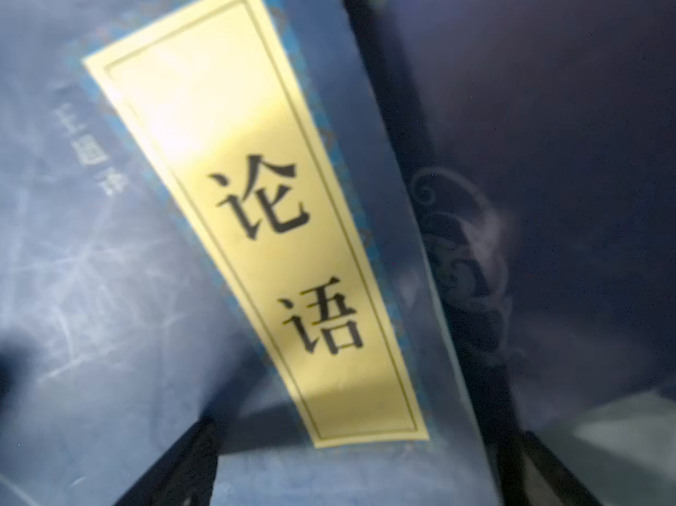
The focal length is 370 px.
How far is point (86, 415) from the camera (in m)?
0.094
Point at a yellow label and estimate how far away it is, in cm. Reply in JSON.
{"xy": [197, 81], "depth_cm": 6.4}
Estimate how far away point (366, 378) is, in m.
0.083
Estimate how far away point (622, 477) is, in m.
0.085
